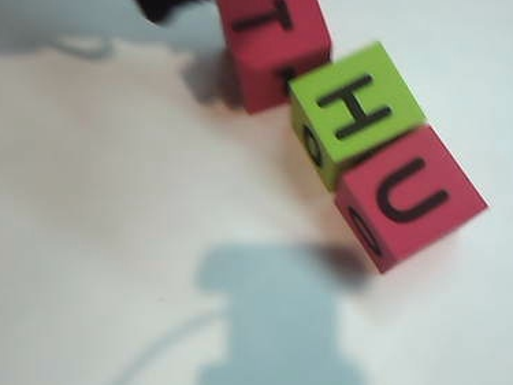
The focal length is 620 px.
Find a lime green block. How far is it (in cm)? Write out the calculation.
Position in the image: (353, 104)
Opposite edges: (301, 141), (402, 80)
Size in the image = √((402 - 301)² + (141 - 80)²) = 118 px
Actual size ≈ 6.4 cm
Distance from the camera = focal length × actual size / size in the image = 620 × 6.4 / 118 = 33.6 cm
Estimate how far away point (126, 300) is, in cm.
35.0
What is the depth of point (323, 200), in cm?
35.7
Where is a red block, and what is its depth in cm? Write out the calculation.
Position in the image: (277, 36)
Opposite edges: (232, 53), (325, 27)
Size in the image = √((325 - 232)² + (53 - 27)²) = 97 px
Actual size ≈ 5.1 cm
Distance from the camera = focal length × actual size / size in the image = 620 × 5.1 / 97 = 32.6 cm
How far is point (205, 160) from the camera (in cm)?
36.8
